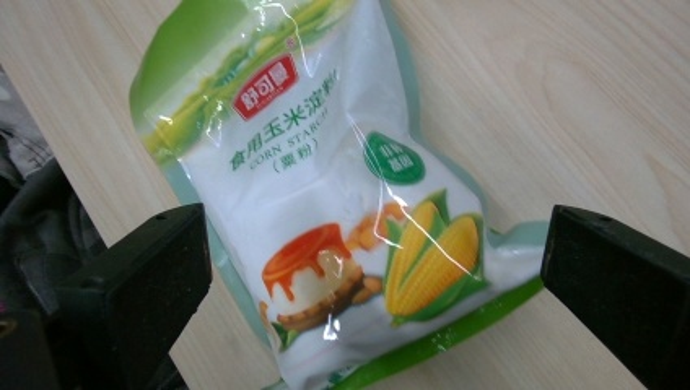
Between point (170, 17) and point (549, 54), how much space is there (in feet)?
0.71

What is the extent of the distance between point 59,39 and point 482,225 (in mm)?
278

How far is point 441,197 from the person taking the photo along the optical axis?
12.2 centimetres

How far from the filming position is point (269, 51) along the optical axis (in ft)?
0.56

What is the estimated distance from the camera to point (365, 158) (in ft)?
0.44

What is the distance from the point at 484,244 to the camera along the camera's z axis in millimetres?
119

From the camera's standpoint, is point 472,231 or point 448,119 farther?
point 448,119

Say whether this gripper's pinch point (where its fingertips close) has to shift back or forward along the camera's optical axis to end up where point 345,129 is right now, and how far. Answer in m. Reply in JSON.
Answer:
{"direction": "forward", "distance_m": 0.031}

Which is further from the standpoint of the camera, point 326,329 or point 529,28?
point 529,28

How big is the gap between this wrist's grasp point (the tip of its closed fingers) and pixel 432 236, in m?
0.02

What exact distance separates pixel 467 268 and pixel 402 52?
13.3 cm

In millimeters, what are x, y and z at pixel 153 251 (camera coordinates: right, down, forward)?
(-37, 11, 69)

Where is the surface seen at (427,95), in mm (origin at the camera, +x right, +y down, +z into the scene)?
(45, -54, 192)

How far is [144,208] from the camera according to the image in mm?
202

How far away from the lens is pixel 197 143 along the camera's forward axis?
187 millimetres

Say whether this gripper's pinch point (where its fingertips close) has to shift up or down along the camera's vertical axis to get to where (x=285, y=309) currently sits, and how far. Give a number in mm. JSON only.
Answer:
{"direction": "down", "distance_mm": 37}

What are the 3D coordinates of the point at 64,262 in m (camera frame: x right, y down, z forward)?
(-0.181, 0.044, 0.227)

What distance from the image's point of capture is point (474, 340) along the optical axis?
0.17 meters

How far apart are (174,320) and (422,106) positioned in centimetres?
15.9

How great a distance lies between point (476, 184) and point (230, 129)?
12.9 centimetres

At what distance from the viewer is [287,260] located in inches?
5.30

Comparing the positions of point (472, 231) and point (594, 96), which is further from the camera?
point (594, 96)

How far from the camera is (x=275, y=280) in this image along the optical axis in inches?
5.38

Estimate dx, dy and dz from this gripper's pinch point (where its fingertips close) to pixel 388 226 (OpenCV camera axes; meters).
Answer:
(0.006, 0.004, 0.008)

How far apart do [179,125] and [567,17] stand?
0.711 feet
